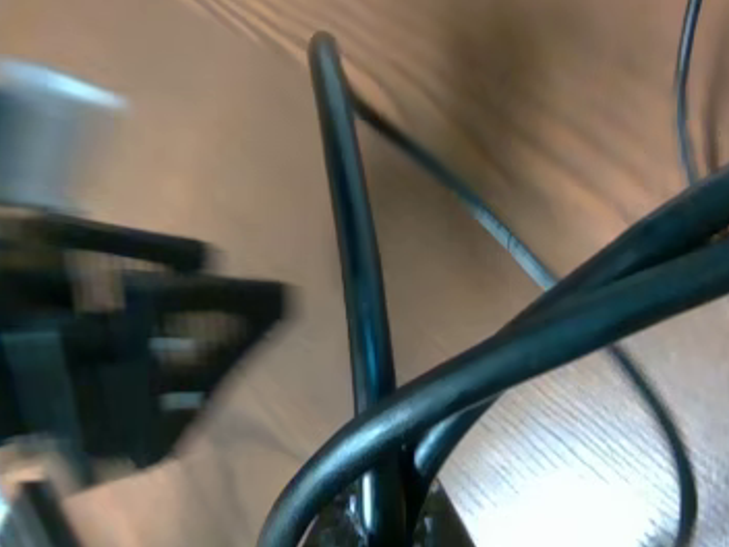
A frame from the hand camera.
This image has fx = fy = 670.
### Between pixel (603, 228) and pixel (253, 226), how much farther out is the latter?
14.2 cm

### What's the camera's distance to pixel (351, 65)?
39.4 cm

### Guess how far pixel (686, 162) is from the lens.
26.8 cm

